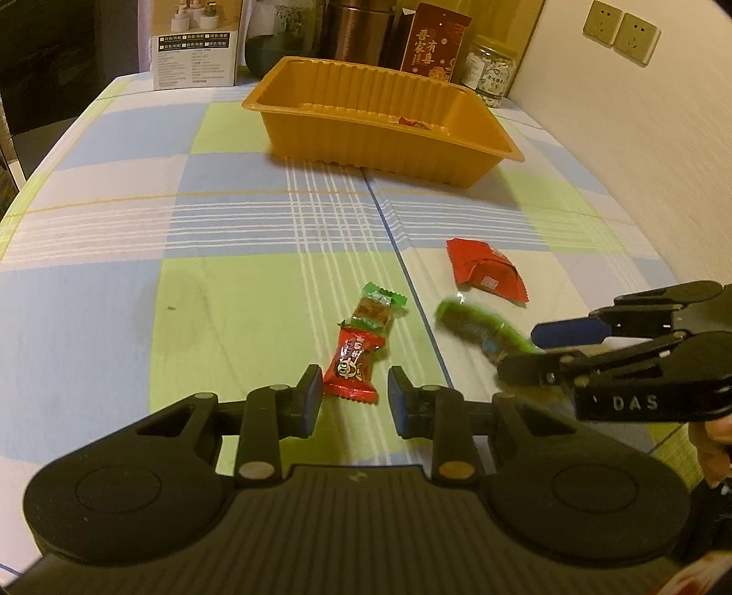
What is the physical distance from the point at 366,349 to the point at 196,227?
0.162 metres

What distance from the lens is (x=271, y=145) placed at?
335 millimetres

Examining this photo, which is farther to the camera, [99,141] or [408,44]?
[408,44]

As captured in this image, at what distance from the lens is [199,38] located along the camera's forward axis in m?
0.355

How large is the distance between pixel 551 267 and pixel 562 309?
0.174 feet

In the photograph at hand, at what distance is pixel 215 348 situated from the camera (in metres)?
0.186

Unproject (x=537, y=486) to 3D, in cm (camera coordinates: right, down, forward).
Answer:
(3.4, 3.7, 5.1)

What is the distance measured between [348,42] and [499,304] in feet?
1.562

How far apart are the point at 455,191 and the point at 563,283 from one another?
0.148 meters

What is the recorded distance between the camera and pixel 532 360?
0.560 feet

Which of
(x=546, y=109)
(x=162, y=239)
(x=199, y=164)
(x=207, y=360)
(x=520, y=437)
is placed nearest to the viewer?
(x=520, y=437)

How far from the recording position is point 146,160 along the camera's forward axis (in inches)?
11.22

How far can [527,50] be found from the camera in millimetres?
582

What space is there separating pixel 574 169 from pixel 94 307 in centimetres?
68.4

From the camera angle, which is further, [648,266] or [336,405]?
[648,266]

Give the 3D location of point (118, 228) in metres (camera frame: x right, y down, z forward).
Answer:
(-0.194, -0.049, 0.224)

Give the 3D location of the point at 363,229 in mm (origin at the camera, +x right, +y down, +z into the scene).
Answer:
(4, -49, 279)

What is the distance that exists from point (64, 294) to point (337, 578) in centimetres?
25.4

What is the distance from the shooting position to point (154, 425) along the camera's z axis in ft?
0.235

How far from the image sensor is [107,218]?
0.229 meters

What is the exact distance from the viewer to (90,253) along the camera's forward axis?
203mm

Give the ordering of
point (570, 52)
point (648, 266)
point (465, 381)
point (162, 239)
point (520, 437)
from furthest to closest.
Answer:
1. point (570, 52)
2. point (648, 266)
3. point (162, 239)
4. point (465, 381)
5. point (520, 437)

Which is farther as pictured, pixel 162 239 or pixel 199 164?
pixel 199 164
